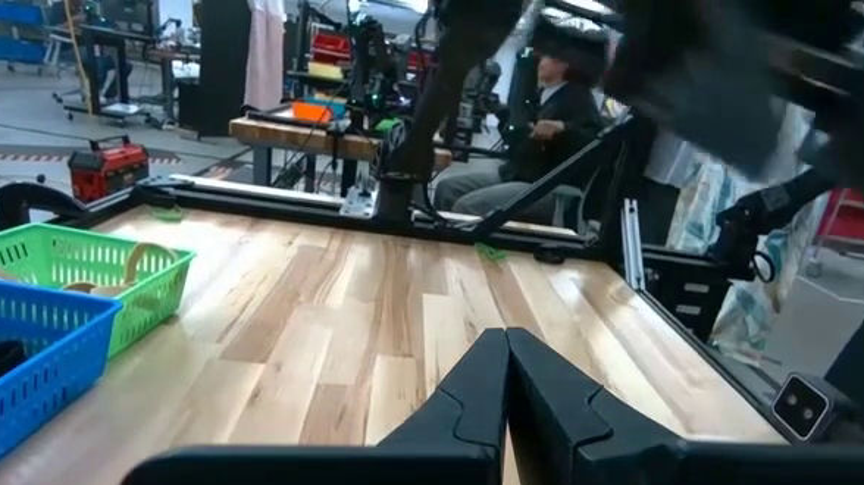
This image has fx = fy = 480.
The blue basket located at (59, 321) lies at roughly 33.0 centimeters from the camera.
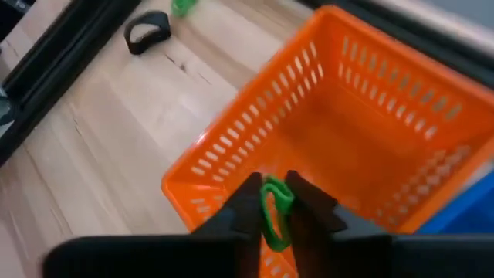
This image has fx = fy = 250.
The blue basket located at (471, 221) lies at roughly 14.5 centimeters from the camera.
